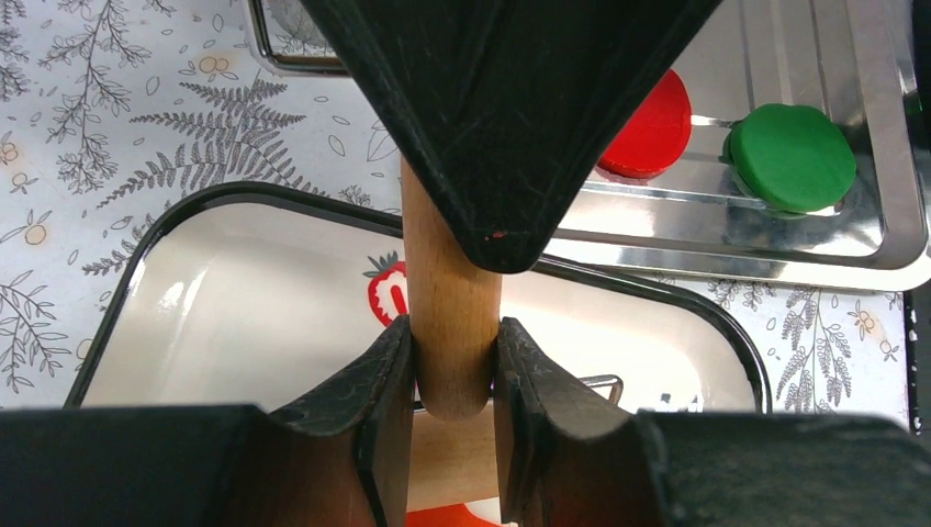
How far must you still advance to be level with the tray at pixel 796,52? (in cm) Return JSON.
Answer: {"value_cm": 18.1}
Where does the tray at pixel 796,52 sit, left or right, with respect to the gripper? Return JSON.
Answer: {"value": "right"}
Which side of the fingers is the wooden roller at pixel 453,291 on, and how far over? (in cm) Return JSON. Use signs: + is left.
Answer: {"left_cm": 0.1}
